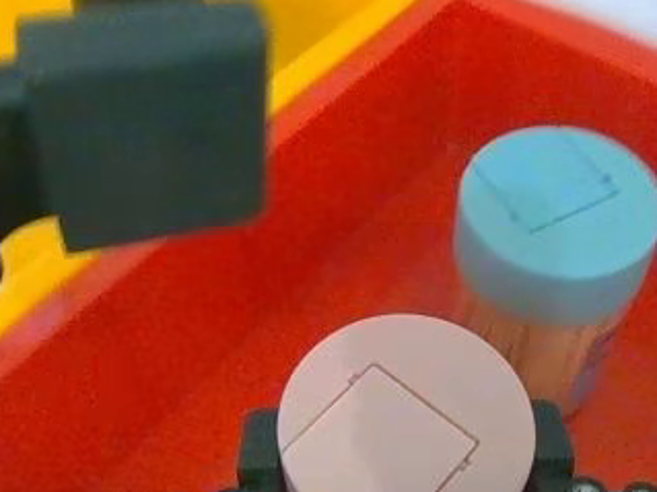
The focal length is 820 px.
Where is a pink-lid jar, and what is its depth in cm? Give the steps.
Position in the image: (402, 414)
Opposite edges: (284, 465), (533, 452)
Apparent span = sqrt((533 - 284)^2 + (465 - 452)^2) = 249 px
Real span ≈ 4.6 cm
Depth = focal length * real span / apparent span = 820 * 4.6 / 249 = 15.1 cm
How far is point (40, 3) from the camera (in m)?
0.347
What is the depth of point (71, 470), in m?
0.224
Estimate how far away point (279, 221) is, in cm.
25.0
